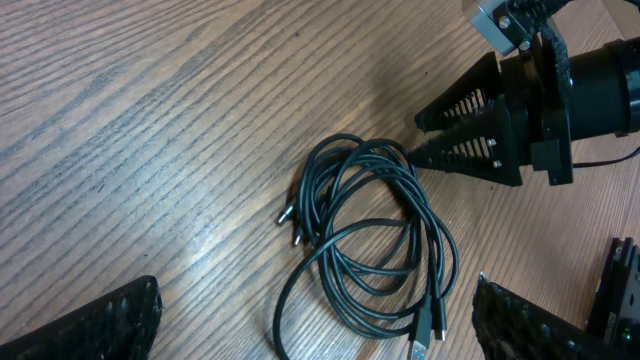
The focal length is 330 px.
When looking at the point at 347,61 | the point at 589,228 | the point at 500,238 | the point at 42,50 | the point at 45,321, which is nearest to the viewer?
the point at 45,321

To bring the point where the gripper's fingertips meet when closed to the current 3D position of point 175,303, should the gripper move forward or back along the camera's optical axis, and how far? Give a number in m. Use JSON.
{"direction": "forward", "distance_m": 0.098}

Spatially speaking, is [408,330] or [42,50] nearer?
[42,50]

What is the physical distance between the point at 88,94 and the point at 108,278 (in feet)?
0.36

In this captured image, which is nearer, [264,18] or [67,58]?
[67,58]

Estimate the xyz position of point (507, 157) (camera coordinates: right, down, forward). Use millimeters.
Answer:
(126, -16, 219)

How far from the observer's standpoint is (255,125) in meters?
0.24

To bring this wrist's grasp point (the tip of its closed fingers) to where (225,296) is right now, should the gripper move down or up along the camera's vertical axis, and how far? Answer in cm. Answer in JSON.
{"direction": "down", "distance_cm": 4.0}

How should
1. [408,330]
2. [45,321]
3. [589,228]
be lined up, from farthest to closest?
[589,228] → [408,330] → [45,321]

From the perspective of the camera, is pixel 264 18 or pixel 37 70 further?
pixel 264 18

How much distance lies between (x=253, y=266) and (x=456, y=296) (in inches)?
7.54

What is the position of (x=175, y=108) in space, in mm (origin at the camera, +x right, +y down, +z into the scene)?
(-97, -48, 216)

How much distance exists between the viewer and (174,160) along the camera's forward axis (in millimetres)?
210

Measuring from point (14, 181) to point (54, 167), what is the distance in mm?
18

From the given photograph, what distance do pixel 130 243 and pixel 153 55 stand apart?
124 mm

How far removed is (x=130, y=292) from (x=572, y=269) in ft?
1.55

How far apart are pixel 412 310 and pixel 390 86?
20.0 cm

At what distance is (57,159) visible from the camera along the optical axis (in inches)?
7.14

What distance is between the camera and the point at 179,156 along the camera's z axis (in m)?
0.21

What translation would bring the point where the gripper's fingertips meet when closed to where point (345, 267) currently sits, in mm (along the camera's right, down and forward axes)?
(18, 29, 139)

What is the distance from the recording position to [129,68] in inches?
8.19

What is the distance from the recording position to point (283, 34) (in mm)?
267

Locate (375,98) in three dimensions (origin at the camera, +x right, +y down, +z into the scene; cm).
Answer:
(5.0, -7.5, 29.8)

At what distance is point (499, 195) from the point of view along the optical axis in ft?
1.15

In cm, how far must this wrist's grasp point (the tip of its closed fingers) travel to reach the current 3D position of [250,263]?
13.4

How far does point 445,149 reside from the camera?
0.25 m

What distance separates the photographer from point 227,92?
23.5cm
